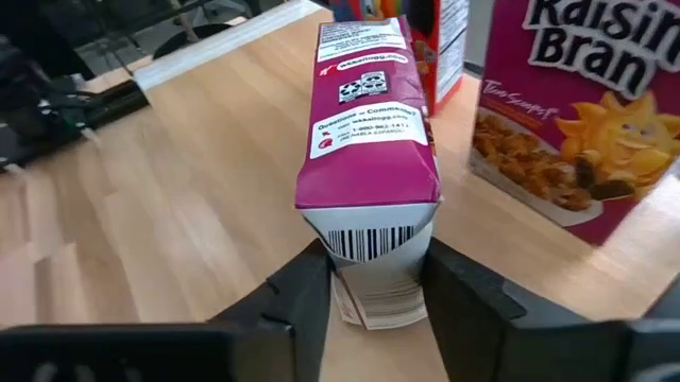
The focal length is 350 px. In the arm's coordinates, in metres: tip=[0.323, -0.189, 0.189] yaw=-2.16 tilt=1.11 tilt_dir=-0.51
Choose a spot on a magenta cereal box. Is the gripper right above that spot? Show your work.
Magenta cereal box: pixel (367, 192)
Where the gripper would land: (380, 249)
Gap right in the picture ~ 0.000 m
Gap up in the picture ~ -0.009 m (measured in the arm's xy plane; from this camera angle, the point appears above the landing spot)
Picture right, in the arm's axes = (cos(yaw), sin(yaw)) = (cos(-2.16), sin(-2.16)) = (-0.556, -0.831)
Picture up, in the arm's axes = (-sin(yaw), cos(yaw)) = (0.831, -0.556)
Move = gap right * picture right + gap up * picture up = 0.000 * (-0.556, -0.831) + (-0.009) * (0.831, -0.556) = (-0.007, 0.005) m
Target = tip + move = (0.323, -0.189) + (-0.007, 0.005) = (0.316, -0.184) m
Distance to move = sqrt((-0.007)**2 + 0.005**2) = 0.009 m
Lined up (within 0.02 m)? 0.009 < 0.02, so yes
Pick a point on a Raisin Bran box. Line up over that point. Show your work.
Raisin Bran box: pixel (577, 143)
Where the gripper would land: (380, 249)
Gap right in the picture ~ 0.077 m
Gap up in the picture ~ 0.040 m
Picture right, in the arm's axes = (cos(yaw), sin(yaw)) = (cos(-2.16), sin(-2.16)) = (-0.556, -0.831)
Picture up, in the arm's axes = (-sin(yaw), cos(yaw)) = (0.831, -0.556)
Move = gap right * picture right + gap up * picture up = 0.077 * (-0.556, -0.831) + 0.040 * (0.831, -0.556) = (-0.010, -0.086) m
Target = tip + move = (0.323, -0.189) + (-0.010, -0.086) = (0.313, -0.275) m
Distance to move = sqrt((-0.010)**2 + (-0.086)**2) = 0.087 m
Lined up before the move (within 0.02 m)? 0.087 >= 0.02, so no
